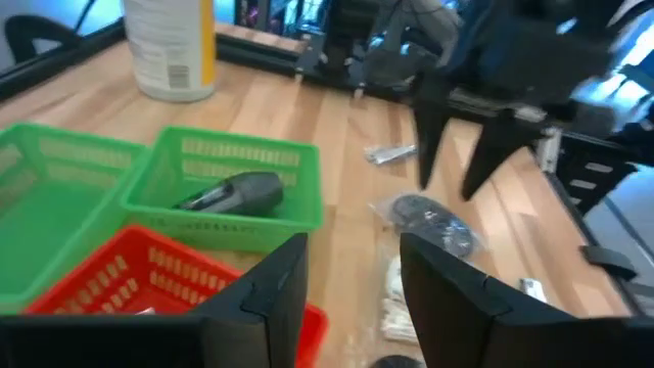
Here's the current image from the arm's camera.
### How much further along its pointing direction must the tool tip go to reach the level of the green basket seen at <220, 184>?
7.4 inches

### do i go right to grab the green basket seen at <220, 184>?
no

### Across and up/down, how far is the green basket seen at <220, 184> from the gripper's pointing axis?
4.4 inches left, 1.8 inches down

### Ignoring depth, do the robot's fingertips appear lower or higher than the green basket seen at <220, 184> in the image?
lower

